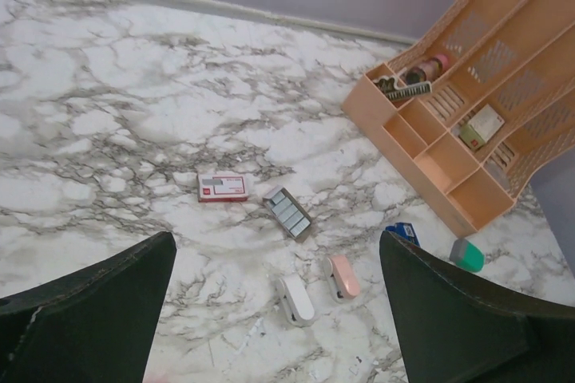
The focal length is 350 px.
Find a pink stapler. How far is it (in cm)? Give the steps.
Location: (343, 282)
Endpoints: (334, 256), (348, 299)
Size in pixels = sqrt((348 - 334)^2 + (299 - 256)^2) = 45 px
Real size ≈ 5.9 cm
Depth = focal length * real size / size in pixels = 350 * 5.9 / 45 = 45.9 cm
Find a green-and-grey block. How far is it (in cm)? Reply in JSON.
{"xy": [467, 257], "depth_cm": 57.2}
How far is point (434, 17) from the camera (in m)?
0.79
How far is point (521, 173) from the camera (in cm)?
65.9
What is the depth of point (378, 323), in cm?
49.3
